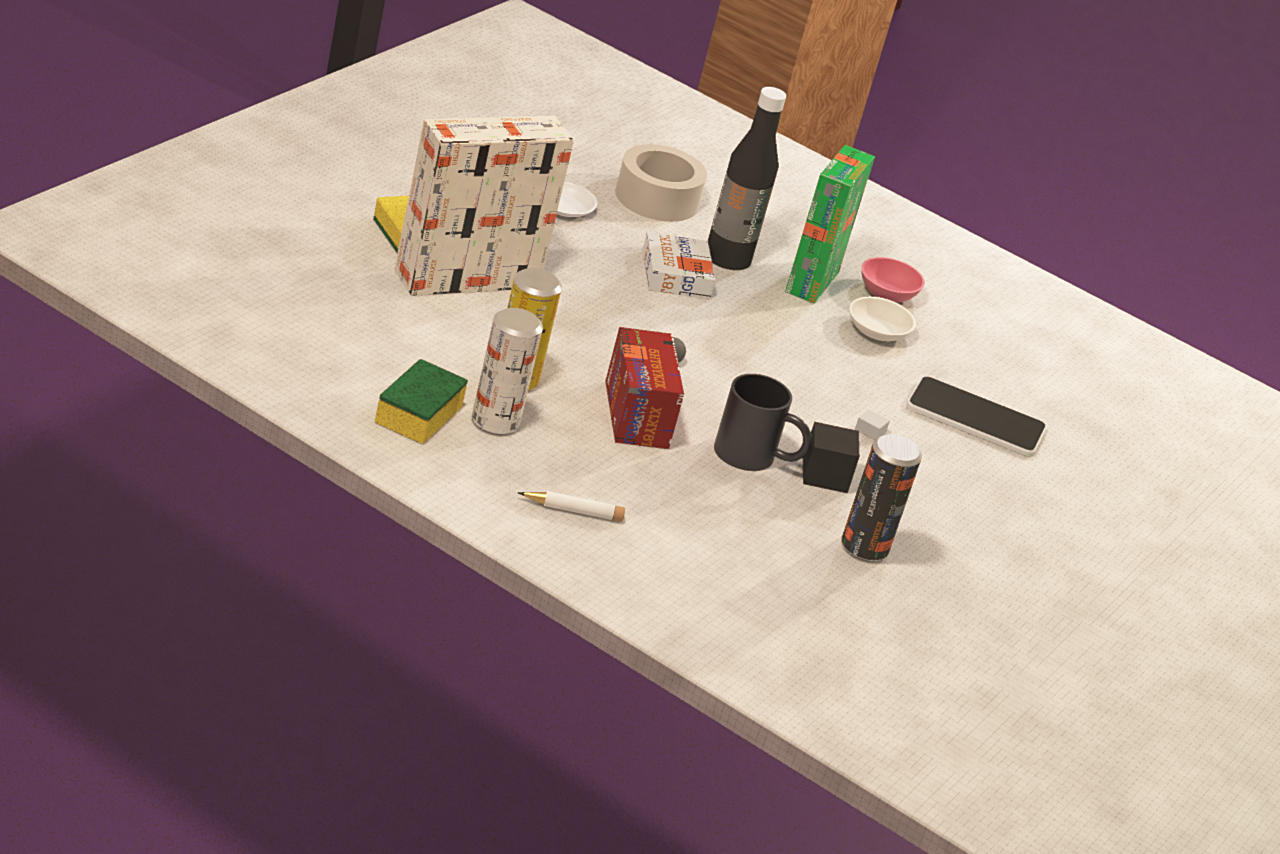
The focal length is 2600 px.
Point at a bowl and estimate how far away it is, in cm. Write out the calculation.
Pixel: (881, 318)
Edges: (851, 319), (914, 319)
Size in pixels = 914 - 851 = 63 px
True size ≈ 7.7 cm
Depth = focal length · true size / size in pixels = 2600 · 7.7 / 63 = 317.8 cm
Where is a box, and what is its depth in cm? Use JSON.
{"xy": [644, 388], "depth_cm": 278.7}
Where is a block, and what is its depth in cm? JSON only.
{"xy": [872, 424], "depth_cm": 293.6}
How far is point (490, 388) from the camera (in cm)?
275.5
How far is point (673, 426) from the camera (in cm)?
281.9
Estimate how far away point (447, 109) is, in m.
3.362
